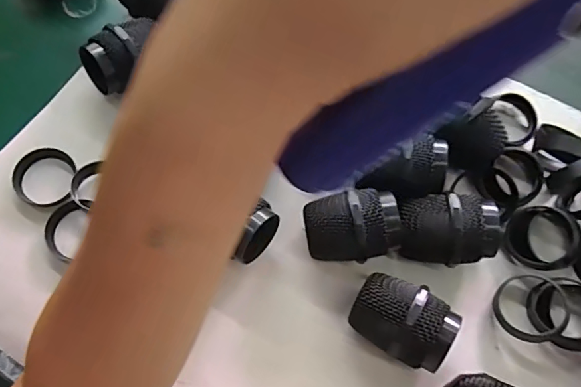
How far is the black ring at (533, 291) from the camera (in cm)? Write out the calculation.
Edge pixels: (491, 308), (569, 308)
Actual size ~ 5.2 cm
Size in the image = 569 - 491 = 78 px
Focal length ~ 470 px
Depth = focal length * actual size / size in the image = 470 * 5.2 / 78 = 31.3 cm
